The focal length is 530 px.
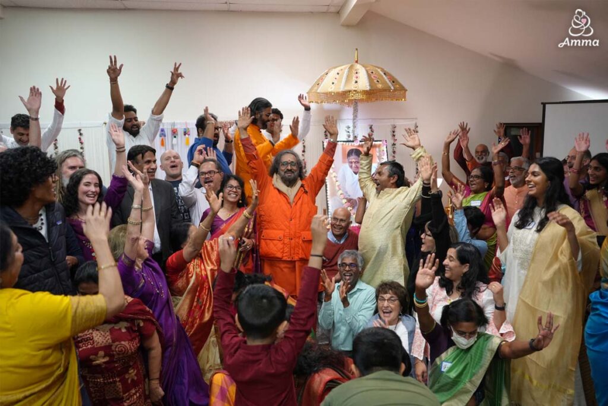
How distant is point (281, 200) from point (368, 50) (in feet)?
13.2

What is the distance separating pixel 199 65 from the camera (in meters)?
6.83

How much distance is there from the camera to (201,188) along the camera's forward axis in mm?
5051

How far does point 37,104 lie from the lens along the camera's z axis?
3.64 m

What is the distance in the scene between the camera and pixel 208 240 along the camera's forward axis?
135 inches

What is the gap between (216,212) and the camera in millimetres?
3006

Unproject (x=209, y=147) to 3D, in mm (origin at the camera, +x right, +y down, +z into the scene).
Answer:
(-784, -460, 4422)

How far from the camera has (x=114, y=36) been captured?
6.65 metres

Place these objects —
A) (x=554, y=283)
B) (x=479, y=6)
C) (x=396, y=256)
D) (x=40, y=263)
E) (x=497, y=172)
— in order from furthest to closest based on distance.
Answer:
(x=479, y=6) > (x=497, y=172) > (x=396, y=256) > (x=554, y=283) > (x=40, y=263)

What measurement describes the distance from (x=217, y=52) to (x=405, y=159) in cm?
287

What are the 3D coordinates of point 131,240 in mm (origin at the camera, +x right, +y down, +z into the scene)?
(-772, 168, 2377)

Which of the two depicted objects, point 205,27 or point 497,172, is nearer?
point 497,172

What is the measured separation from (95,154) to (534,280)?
5.34m

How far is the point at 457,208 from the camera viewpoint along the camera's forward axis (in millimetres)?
4012

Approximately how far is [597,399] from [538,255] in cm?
84

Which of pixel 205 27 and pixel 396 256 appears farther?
pixel 205 27

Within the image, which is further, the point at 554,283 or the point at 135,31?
the point at 135,31

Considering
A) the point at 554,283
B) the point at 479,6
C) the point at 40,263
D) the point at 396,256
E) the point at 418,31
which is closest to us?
the point at 40,263

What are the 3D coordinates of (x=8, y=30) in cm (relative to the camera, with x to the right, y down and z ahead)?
(-360, -210, 647)

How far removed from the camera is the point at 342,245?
4230 mm

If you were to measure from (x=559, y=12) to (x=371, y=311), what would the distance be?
158 inches

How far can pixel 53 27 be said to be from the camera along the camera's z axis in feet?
21.5

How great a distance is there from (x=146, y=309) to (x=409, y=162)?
5477 mm
